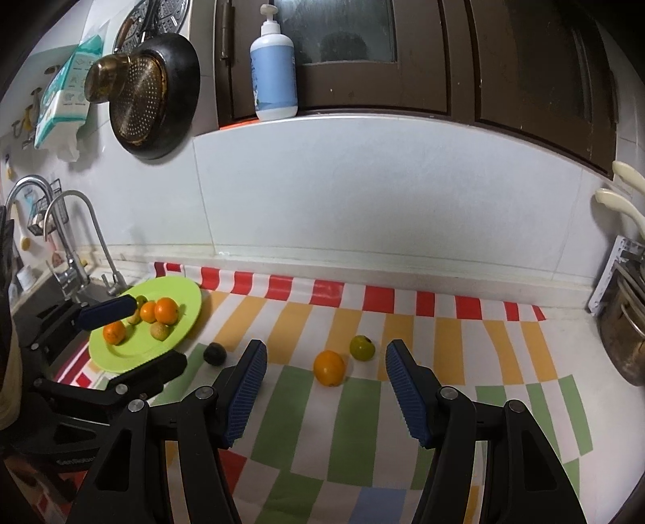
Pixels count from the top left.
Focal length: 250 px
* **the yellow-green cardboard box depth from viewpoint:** can't see any yellow-green cardboard box
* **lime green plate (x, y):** [182, 298]
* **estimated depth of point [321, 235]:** 14 inches
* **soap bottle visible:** yes
